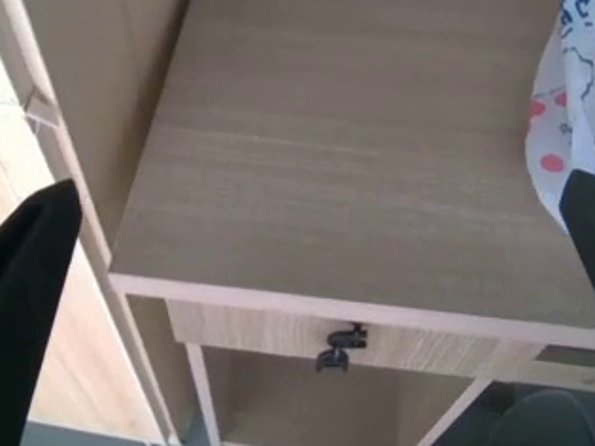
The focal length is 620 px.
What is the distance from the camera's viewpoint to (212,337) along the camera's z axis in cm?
50.1

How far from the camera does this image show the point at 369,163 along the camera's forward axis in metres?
0.457

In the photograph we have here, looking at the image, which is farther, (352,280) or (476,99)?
(476,99)

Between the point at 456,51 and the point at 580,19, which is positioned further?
the point at 456,51

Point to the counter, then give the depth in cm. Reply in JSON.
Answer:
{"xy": [318, 118], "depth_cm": 47.9}

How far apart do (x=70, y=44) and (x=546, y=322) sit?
329mm

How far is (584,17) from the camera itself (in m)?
0.447

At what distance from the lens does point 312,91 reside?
1.619 feet

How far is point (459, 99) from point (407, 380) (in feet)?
1.584

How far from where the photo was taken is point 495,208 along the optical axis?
1.452 ft

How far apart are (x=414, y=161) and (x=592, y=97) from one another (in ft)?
0.398

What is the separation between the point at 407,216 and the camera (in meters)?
0.433

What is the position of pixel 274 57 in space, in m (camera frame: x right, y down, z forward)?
(-0.020, -0.135, 0.513)

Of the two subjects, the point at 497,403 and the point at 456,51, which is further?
the point at 497,403

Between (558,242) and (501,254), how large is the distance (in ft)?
0.135

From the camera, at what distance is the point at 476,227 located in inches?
17.01

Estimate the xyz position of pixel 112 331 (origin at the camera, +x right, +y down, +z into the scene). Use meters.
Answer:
(-0.173, 0.101, 0.571)

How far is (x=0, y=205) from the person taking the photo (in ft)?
1.357
